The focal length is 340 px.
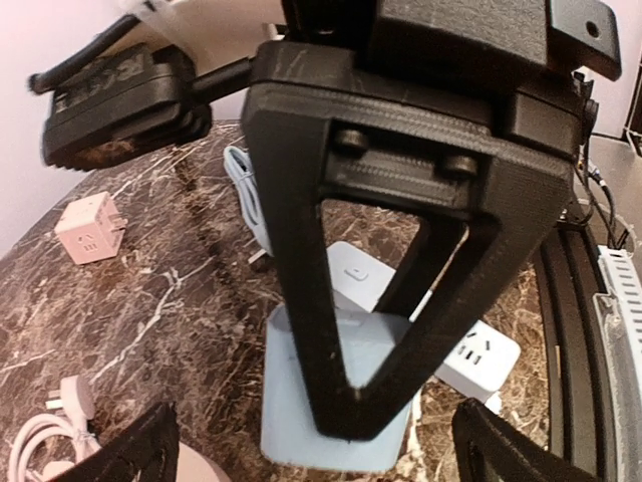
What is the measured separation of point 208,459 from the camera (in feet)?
0.58

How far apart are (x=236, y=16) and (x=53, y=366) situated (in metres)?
0.34

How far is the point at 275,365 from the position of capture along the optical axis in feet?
0.27

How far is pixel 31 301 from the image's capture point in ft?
1.04

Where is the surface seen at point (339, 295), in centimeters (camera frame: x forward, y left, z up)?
(25.6, -2.0, -4.0)

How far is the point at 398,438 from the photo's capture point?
3.13 inches

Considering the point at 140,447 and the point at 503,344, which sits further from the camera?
the point at 503,344

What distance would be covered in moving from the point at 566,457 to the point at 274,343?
0.734 feet

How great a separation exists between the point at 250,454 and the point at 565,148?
228mm

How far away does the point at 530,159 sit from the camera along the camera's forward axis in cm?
4.8

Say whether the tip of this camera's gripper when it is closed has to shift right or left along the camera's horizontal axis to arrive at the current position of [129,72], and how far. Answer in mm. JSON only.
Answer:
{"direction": "left", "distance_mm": 50}

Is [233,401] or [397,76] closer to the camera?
[397,76]

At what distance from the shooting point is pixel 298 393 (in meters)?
0.08

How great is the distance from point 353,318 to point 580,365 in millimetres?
235

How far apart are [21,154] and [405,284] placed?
0.64m

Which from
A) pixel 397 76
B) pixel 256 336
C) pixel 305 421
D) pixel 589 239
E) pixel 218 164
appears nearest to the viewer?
pixel 397 76

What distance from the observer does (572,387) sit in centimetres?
18.7

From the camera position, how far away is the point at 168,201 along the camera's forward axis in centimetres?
43.2

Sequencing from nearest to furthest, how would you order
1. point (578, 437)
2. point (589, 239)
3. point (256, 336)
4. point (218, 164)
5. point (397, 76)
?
1. point (397, 76)
2. point (578, 437)
3. point (256, 336)
4. point (589, 239)
5. point (218, 164)

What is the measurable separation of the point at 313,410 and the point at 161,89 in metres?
0.09

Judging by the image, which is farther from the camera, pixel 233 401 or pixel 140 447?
pixel 233 401

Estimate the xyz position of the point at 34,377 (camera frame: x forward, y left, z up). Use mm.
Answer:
(239, 269, -130)

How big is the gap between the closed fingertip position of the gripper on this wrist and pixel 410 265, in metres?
0.06

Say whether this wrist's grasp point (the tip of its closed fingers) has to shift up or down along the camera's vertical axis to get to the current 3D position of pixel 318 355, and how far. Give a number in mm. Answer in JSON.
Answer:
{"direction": "up", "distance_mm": 30}

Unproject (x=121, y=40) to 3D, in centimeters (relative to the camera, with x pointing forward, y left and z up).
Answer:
(7.1, 5.1, 5.4)

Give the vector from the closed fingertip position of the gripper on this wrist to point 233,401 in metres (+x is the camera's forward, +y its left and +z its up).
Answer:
(0.131, 0.059, -0.059)

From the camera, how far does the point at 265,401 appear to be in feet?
0.28
